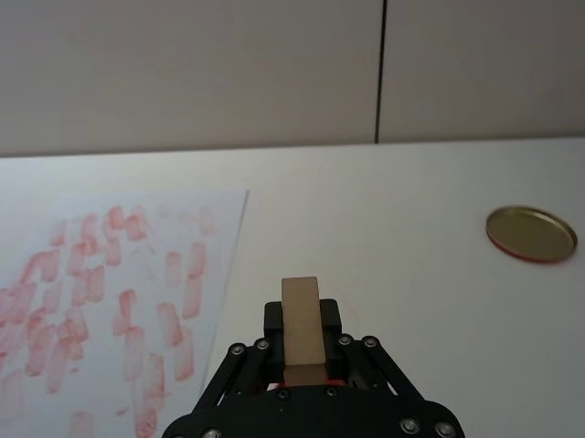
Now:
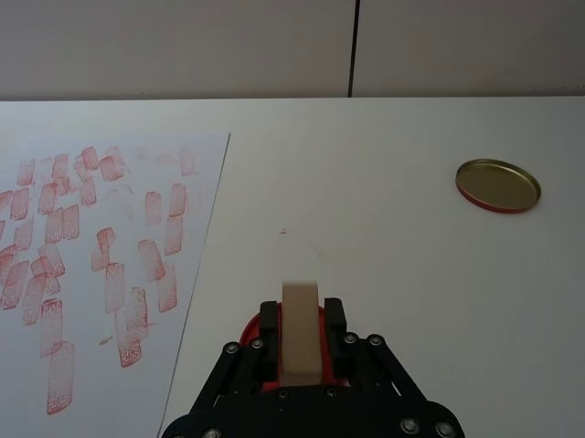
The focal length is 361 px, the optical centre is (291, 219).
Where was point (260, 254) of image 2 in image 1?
hidden
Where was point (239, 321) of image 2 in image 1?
hidden
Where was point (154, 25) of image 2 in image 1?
[177, 88]
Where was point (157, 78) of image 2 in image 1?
[181, 135]
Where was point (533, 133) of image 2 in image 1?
[564, 176]
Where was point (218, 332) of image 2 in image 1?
hidden
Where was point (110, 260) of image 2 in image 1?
[130, 324]
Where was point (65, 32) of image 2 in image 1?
[98, 100]
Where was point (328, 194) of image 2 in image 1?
[347, 250]
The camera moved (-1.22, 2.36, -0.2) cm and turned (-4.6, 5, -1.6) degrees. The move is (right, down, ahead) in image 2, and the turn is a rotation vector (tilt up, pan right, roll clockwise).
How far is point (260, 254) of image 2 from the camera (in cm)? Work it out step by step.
Match in image 1: hidden, so can't triangulate
Depth ≈ 27.1 cm
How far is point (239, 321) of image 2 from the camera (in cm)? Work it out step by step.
Match in image 1: hidden, so can't triangulate
Depth ≈ 23.5 cm
